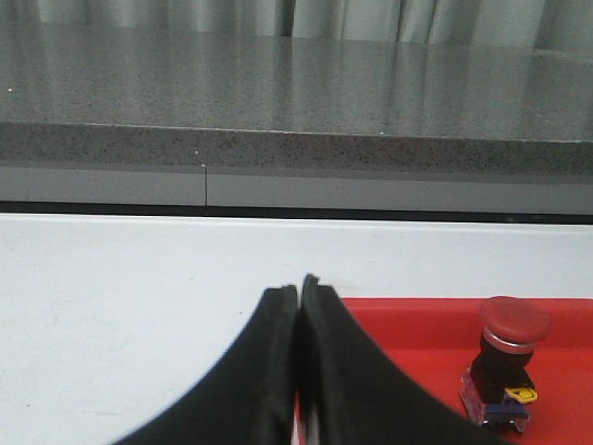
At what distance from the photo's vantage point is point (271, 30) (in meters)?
1.003

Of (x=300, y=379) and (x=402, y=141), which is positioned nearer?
(x=300, y=379)

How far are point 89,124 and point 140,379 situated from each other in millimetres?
270

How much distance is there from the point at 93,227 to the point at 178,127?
13.0cm

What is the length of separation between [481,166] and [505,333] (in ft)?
0.959

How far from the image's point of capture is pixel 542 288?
1.558 ft

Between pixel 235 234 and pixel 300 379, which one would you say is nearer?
pixel 300 379

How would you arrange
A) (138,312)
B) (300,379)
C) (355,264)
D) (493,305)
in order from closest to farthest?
(300,379) < (493,305) < (138,312) < (355,264)

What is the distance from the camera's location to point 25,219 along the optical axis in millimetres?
543

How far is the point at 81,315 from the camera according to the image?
0.418 metres

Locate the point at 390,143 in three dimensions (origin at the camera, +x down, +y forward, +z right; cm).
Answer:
(-8.0, 53.8, 9.5)

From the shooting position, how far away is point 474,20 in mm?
992

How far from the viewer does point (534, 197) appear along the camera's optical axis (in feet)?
1.924

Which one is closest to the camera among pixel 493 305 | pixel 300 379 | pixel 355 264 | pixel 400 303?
pixel 300 379

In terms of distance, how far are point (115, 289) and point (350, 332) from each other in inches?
15.20

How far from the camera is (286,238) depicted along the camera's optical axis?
1.761ft

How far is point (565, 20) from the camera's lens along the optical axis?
0.995 metres

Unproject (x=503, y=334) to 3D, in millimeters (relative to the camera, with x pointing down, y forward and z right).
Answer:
(61, 299, 113)

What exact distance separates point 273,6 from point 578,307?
78.2 cm

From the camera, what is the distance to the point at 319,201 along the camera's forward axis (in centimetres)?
57.6

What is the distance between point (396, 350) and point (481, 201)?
0.851ft

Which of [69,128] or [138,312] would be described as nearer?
[138,312]

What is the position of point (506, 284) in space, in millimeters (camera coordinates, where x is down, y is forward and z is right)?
(55, 481, 186)
